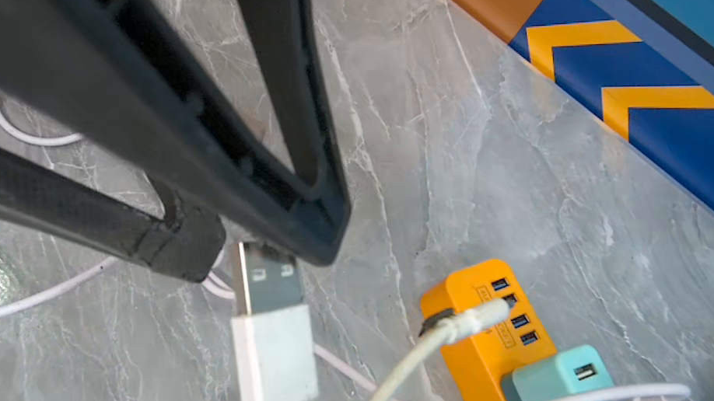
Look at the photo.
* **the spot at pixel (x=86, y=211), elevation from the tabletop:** 0.174 m
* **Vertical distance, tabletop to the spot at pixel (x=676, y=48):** 0.061 m
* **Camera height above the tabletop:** 0.268 m
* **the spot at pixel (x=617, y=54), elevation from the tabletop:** 0.031 m
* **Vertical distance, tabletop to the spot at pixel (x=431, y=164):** 0.000 m
